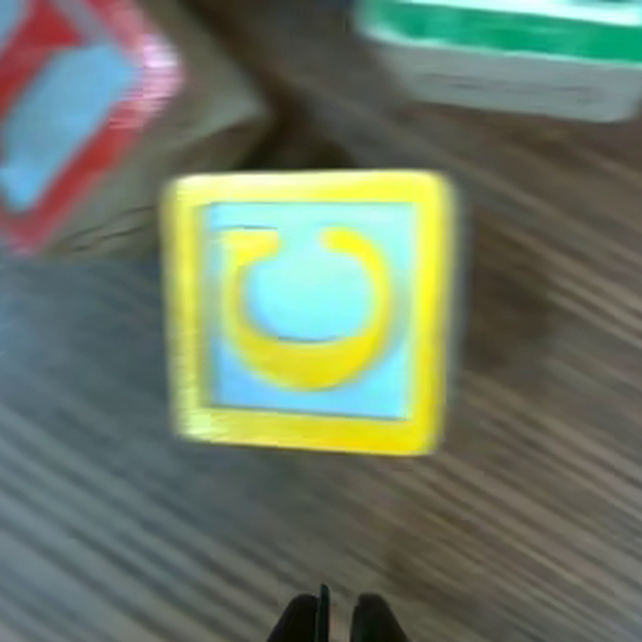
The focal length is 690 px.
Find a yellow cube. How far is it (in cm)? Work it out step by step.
Position in the image: (308, 312)
Edges: (311, 173), (311, 449)
Apparent span = 449 − 173 = 276 px
True span ≈ 3.0 cm
Depth = focal length × true span / apparent span = 690 × 3.0 / 276 = 7.5 cm
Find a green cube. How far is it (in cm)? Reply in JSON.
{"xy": [531, 41], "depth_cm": 6.1}
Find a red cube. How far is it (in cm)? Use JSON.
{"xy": [26, 110], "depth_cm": 7.4}
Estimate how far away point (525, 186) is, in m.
0.092
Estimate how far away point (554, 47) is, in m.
0.061
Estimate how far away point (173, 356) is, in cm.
10.9
